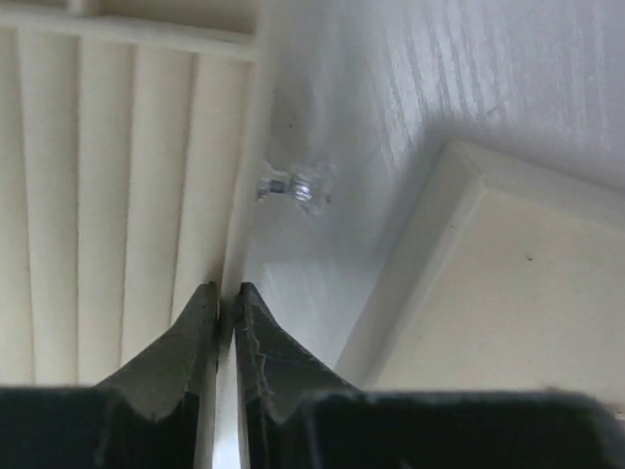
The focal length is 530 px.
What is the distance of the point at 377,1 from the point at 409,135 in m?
0.034

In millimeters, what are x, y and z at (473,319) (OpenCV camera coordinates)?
(45, 25, 161)

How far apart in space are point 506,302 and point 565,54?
66 mm

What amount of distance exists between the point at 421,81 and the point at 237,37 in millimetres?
47

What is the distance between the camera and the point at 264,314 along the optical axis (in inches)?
4.58

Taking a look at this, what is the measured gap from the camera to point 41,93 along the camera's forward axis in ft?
0.433

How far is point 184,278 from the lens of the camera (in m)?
0.157

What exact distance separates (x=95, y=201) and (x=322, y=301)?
0.074m

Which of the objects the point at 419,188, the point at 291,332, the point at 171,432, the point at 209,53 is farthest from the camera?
the point at 291,332

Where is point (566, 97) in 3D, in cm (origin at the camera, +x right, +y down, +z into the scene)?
(6.0, -3.3, 13.7)

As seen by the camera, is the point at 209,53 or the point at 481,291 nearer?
the point at 209,53

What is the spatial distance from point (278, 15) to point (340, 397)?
11.6 centimetres

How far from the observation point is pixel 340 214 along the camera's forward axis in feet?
0.500

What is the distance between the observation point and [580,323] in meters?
0.160

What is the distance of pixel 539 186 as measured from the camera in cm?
14.6

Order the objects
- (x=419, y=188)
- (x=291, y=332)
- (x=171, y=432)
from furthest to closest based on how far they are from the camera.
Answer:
(x=291, y=332), (x=419, y=188), (x=171, y=432)

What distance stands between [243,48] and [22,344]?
121 mm

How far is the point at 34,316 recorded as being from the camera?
0.526ft

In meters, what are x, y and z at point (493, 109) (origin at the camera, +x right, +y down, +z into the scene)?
(0.044, -0.031, 0.139)

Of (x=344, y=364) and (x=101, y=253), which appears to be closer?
(x=101, y=253)

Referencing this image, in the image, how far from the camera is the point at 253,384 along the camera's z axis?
0.264ft

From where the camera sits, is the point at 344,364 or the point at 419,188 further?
the point at 344,364

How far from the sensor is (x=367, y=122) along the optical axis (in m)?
0.141
